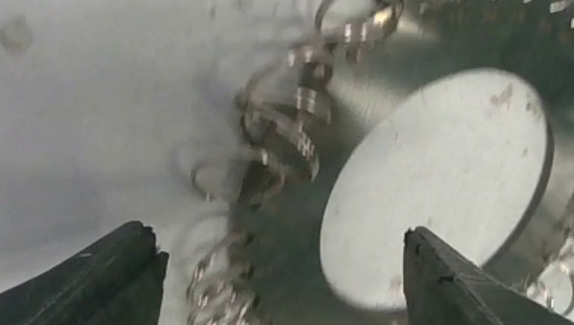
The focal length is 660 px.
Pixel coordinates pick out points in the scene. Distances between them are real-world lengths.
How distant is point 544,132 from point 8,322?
0.580ft

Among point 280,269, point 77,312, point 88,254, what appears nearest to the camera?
point 77,312

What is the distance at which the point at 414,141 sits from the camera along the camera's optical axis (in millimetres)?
188

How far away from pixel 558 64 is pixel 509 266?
0.08 metres

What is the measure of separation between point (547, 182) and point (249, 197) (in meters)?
0.11

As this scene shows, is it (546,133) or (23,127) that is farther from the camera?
(546,133)

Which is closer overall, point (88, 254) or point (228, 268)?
point (88, 254)

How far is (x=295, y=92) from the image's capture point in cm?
16.3

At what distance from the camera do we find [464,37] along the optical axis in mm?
178

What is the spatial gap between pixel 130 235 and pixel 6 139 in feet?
0.11

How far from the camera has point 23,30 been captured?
0.13m

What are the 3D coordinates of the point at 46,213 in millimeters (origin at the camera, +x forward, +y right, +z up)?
(150, -55, -12)

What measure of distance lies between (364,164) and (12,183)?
0.09m

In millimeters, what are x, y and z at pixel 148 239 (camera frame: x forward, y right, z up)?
(138, -29, -16)

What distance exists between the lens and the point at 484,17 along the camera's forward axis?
0.18 meters

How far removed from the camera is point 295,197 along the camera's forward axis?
178 mm

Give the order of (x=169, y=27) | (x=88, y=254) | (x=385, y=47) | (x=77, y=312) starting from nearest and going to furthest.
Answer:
(x=77, y=312) → (x=88, y=254) → (x=169, y=27) → (x=385, y=47)

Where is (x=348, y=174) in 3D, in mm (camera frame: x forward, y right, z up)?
(184, 17, -3)

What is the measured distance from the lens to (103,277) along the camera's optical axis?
110mm

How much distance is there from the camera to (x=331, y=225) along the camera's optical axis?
190 mm

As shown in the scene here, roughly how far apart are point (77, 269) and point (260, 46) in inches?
2.69

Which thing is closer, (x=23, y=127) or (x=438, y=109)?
(x=23, y=127)

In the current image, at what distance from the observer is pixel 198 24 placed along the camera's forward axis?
14.4cm
